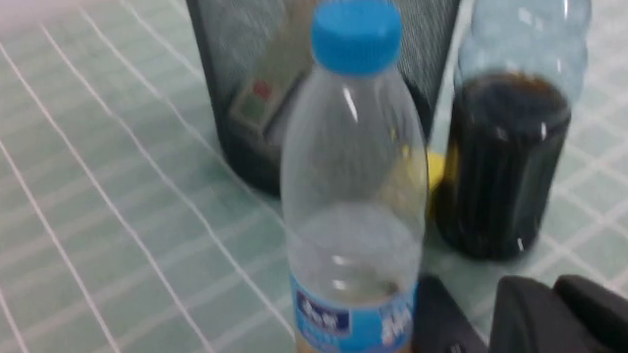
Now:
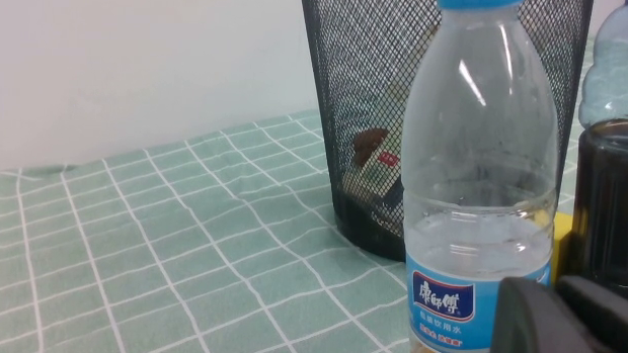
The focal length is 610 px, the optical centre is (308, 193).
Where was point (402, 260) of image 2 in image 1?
hidden
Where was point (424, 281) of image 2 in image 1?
[306, 299]
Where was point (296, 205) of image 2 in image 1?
[177, 125]
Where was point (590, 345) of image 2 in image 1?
on the gripper
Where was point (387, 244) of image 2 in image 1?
[273, 180]
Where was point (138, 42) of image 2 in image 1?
out of view
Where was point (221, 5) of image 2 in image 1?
out of view
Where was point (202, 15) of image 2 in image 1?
out of view
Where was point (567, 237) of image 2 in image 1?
[441, 178]
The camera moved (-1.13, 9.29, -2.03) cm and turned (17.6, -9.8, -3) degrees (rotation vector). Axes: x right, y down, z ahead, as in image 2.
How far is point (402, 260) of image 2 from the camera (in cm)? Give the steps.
Match in image 1: hidden, so can't triangulate
Depth by eye ≈ 45.8 cm
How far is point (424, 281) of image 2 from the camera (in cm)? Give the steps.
Match in image 1: (306, 299)
Lens distortion: small
Corrected for the turn = (306, 299) rotated by (-17.6, 9.8, 3) degrees = (406, 516)
Disparity in y = 516 − 281 = 235 px
Pixels from centre = 516 − 193 = 323 px
Depth = (focal length × move down − pixels from centre × move ahead) / disparity = (610 × 9.29 − 323 × (-2.03)) / 235 = (5666.9 − (-655.69)) / 235 = 6322.59 / 235 = 26.9 cm
